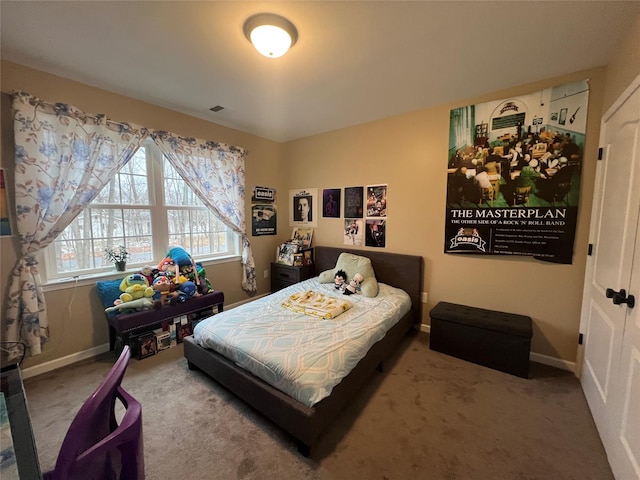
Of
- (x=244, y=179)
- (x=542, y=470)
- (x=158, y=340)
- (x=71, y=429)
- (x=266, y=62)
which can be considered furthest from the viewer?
(x=244, y=179)

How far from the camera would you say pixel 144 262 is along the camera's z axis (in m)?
2.81

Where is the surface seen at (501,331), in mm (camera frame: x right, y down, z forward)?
(1509, 761, 2133)

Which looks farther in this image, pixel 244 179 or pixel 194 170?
pixel 244 179

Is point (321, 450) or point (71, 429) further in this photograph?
point (321, 450)

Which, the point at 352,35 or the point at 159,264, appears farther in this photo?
the point at 159,264

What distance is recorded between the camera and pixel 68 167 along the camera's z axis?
215 cm

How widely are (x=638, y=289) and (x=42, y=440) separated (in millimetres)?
3347

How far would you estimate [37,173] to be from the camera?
202cm

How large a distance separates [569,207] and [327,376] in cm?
236

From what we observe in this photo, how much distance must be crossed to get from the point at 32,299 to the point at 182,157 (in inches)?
70.1

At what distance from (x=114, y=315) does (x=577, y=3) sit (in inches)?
152

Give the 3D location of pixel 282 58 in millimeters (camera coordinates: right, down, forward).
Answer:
(-279, -1350, 1908)

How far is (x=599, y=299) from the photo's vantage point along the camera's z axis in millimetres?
1779

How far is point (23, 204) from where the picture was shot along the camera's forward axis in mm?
1968

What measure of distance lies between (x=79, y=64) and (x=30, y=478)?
2613 mm

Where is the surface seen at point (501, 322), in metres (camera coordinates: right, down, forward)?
(1.55, 0.70, 2.19)

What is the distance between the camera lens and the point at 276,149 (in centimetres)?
402

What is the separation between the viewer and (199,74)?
6.98 ft

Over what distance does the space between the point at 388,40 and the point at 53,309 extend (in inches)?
133

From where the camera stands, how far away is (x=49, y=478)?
0.74 meters

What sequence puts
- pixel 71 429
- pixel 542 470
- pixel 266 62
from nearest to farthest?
pixel 71 429, pixel 542 470, pixel 266 62

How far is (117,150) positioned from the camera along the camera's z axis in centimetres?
243
